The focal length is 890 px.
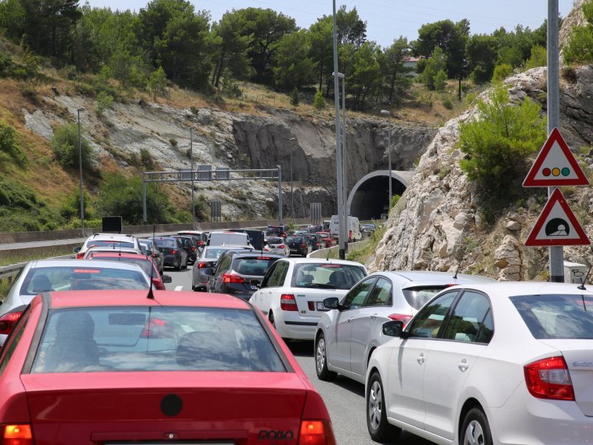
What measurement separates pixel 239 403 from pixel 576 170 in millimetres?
7359

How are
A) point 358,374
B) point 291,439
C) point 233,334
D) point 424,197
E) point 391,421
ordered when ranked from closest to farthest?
point 291,439, point 233,334, point 391,421, point 358,374, point 424,197

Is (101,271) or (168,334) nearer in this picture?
(168,334)

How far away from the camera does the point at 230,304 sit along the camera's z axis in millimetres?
5286

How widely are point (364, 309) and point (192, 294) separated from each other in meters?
5.22

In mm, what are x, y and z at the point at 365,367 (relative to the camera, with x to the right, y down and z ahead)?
(792, 1670, 10233)

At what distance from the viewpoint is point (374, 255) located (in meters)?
34.2

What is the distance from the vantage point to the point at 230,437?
402 centimetres

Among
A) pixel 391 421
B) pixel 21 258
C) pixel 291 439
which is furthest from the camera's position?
pixel 21 258

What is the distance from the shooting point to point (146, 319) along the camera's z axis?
4.86m

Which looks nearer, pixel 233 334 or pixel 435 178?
pixel 233 334

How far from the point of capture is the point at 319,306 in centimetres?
1465

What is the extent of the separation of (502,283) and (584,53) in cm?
2353

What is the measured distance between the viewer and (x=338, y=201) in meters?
39.3

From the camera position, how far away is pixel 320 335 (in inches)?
491

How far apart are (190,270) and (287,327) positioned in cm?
2831

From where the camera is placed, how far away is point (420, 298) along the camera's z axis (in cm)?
1002

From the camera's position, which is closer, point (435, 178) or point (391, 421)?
point (391, 421)

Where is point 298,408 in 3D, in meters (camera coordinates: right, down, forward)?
(0.01, 0.87, 4.18)

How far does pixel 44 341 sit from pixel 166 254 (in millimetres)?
36661

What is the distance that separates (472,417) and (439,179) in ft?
69.7

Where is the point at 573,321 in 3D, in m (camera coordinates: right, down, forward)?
(1.89, 0.68, 6.09)

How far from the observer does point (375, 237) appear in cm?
4050
